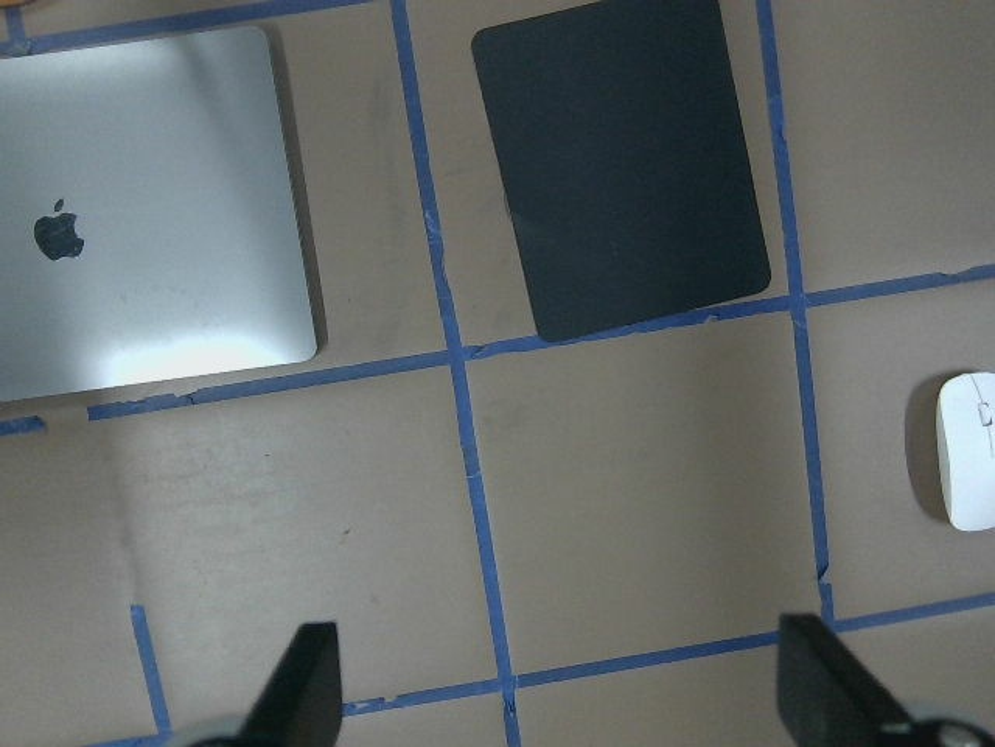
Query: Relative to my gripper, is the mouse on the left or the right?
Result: Right
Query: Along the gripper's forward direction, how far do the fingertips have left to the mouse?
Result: 334 mm
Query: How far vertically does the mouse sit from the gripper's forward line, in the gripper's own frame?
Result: Up 4 mm
